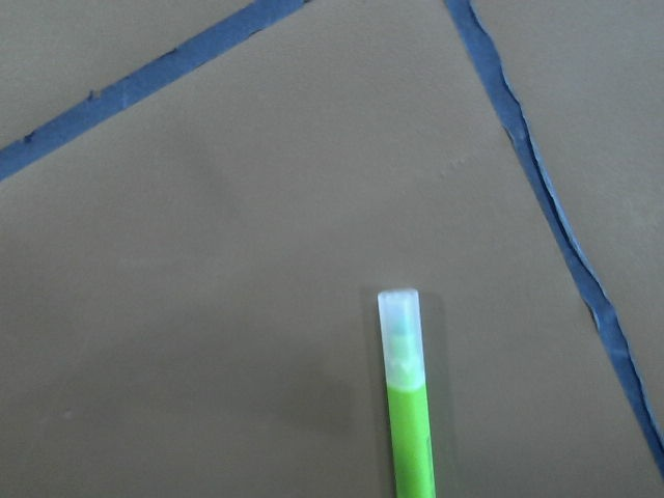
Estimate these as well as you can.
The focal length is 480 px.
Relative to the camera, the surface at (629, 274) sits at a depth of 7.6 inches.
Straight-line distance, the surface at (646, 348) to the surface at (51, 417): 9.8 inches.
Looking through the camera, the surface at (222, 482) is about 8.1 inches away.
The distance from the camera to the surface at (323, 465) is 8.1 inches.
Looking through the camera, the surface at (526, 396) is about 7.9 inches away.
The surface at (646, 348) sits 7.8 inches from the camera.
The camera depth at the surface at (51, 417) is 7.9 inches.
